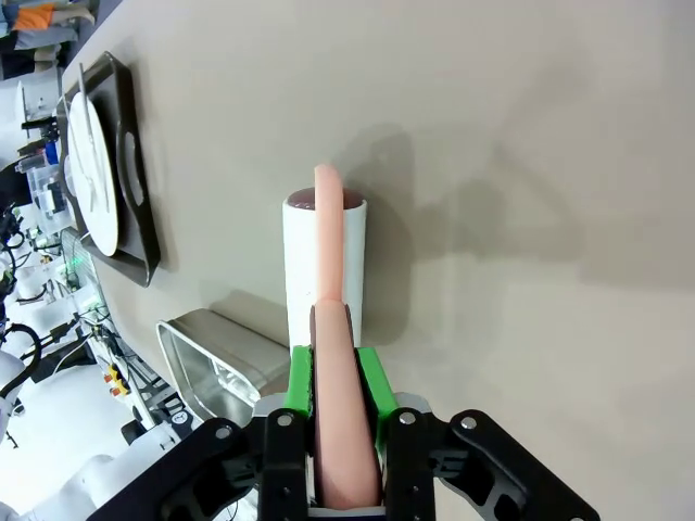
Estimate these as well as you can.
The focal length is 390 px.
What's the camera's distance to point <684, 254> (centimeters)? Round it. Looks like 12 cm.
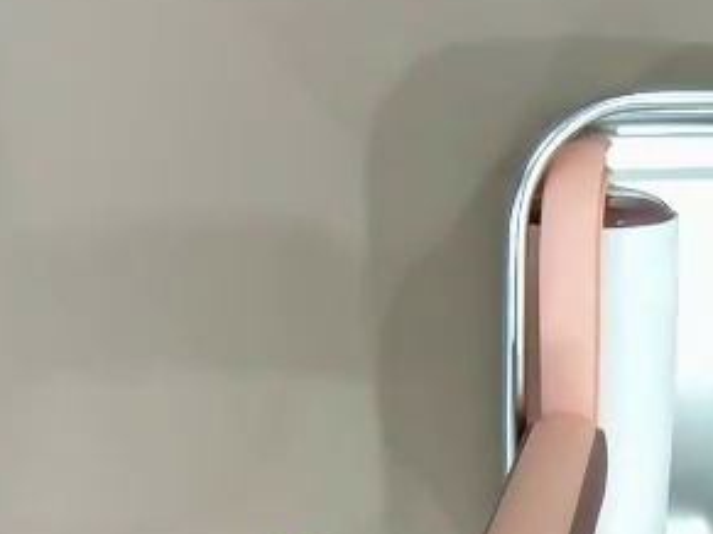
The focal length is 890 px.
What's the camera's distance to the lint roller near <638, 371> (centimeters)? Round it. Looks like 20 cm.
